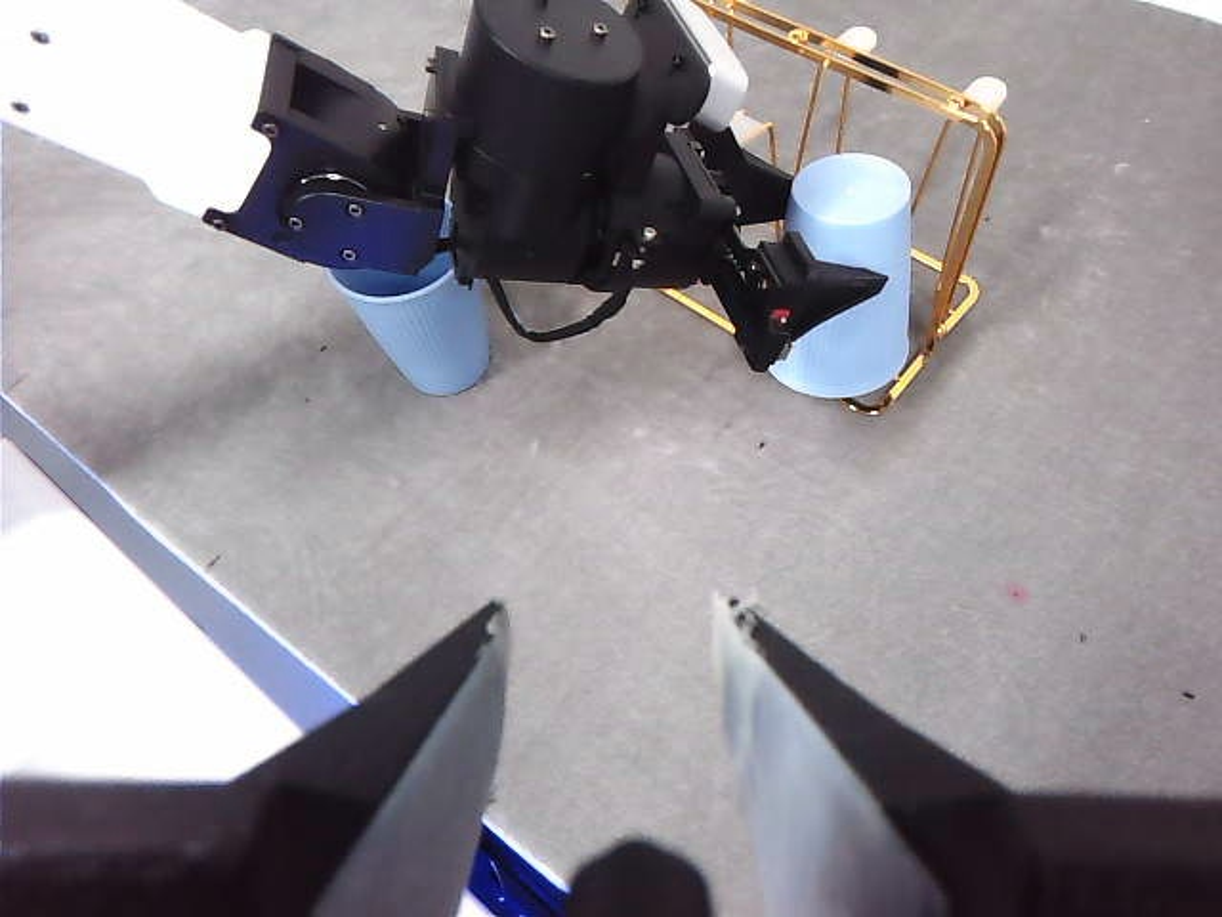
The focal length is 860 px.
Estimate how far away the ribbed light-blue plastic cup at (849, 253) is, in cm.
43.9
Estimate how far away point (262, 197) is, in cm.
30.2
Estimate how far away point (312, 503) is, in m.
0.519
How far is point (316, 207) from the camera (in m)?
0.307
